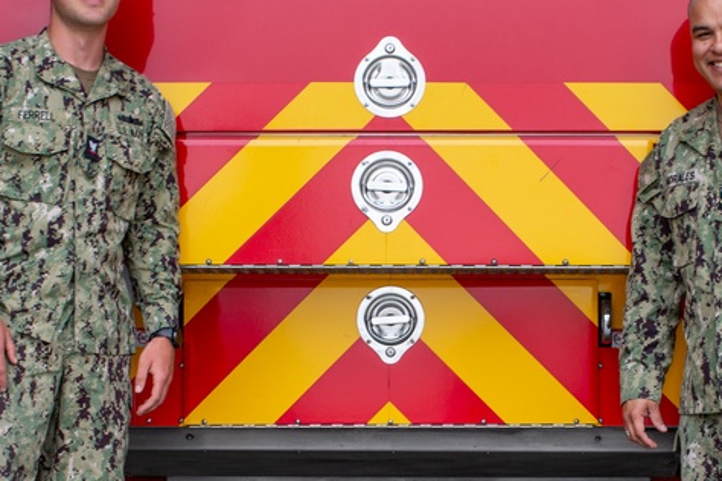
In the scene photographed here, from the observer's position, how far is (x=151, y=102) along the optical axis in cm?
468

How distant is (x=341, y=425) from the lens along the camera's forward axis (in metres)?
4.83

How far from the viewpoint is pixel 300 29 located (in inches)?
197

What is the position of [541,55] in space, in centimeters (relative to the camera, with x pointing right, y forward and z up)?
(49, 498, 50)

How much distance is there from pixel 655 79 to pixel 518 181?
49 centimetres

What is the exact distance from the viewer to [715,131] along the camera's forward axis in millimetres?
4577

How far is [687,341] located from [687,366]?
0.06m

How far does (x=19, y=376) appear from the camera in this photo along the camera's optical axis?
14.5 feet

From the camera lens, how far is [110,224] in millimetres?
4589

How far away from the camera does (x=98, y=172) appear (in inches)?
180

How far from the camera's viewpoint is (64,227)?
4.53 m

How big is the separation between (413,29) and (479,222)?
581mm

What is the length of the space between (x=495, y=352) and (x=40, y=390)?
3.97 ft

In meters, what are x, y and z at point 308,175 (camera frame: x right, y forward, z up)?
(-0.14, 4.84, 0.17)

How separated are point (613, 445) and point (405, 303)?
66 cm

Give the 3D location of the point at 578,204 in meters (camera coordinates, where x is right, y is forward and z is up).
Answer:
(0.57, 4.83, 0.09)

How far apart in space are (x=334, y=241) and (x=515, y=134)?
0.56m

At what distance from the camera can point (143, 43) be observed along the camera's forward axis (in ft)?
16.4
